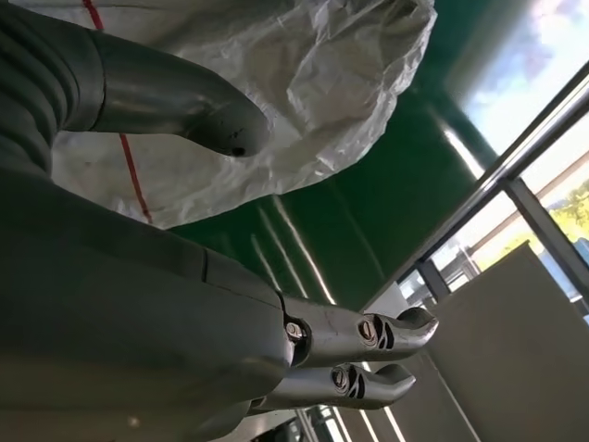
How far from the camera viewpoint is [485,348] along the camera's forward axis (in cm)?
138.8

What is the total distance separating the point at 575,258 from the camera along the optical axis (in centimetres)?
134.9

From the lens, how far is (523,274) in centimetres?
129.6

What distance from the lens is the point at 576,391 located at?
1181 mm

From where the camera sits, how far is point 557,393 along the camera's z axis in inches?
48.09

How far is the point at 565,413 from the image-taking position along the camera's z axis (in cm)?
120.4

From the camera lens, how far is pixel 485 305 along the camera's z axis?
138.9 centimetres

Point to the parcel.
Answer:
(323, 92)
